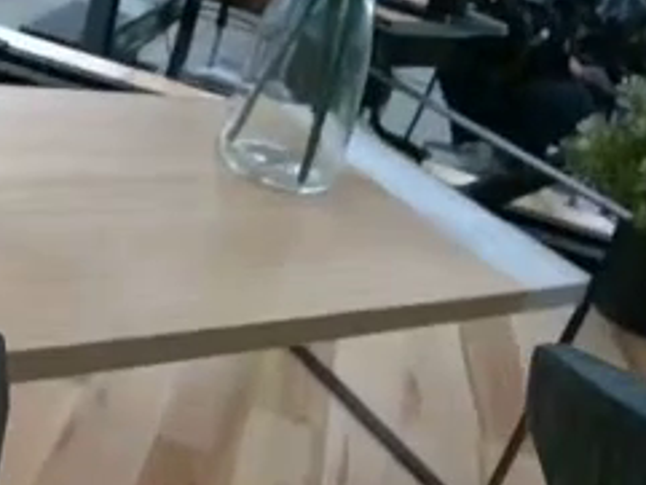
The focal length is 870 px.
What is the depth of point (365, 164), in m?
0.444
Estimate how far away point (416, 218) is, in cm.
39.9
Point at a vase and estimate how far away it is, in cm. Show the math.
Pixel: (290, 121)
Endpoints: (271, 0), (371, 28)
Apparent span = √((371 − 271)² + (28 − 0)²) = 104 px
Real span ≈ 4.4 cm
Distance from the camera = focal length × real span ÷ apparent span = 870 × 4.4 ÷ 104 = 36.8 cm
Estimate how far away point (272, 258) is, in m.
0.325
